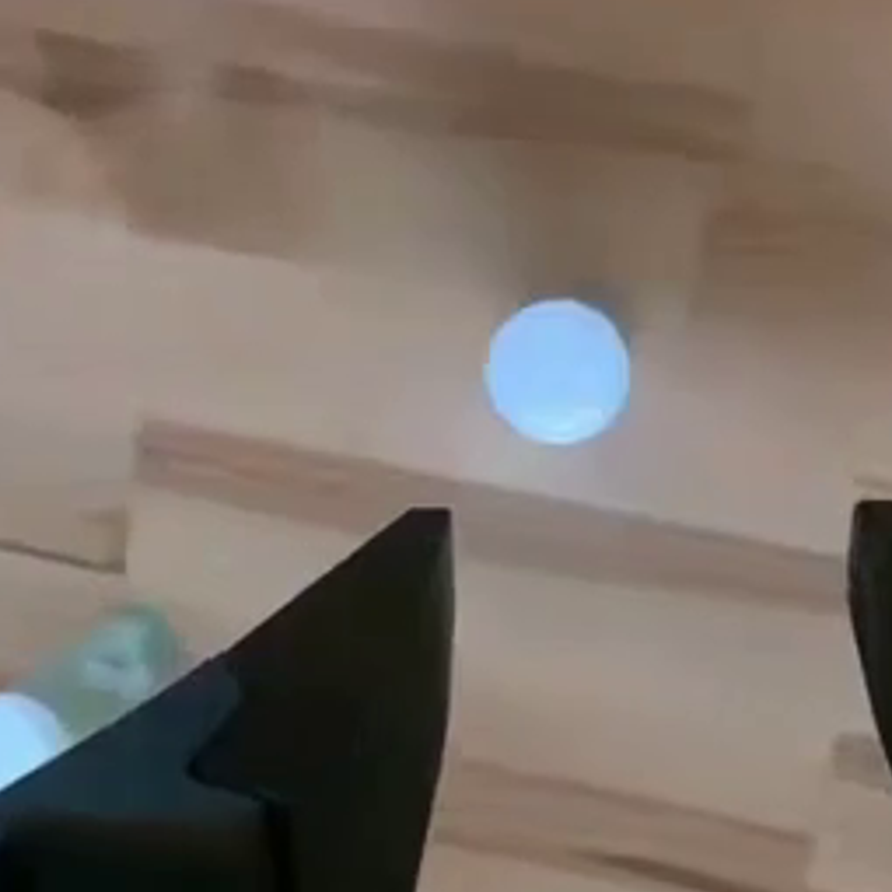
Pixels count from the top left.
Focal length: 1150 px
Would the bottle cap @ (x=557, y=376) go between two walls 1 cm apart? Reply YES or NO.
NO
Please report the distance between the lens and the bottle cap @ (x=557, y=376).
The bottle cap @ (x=557, y=376) sits about 8.2 in away.
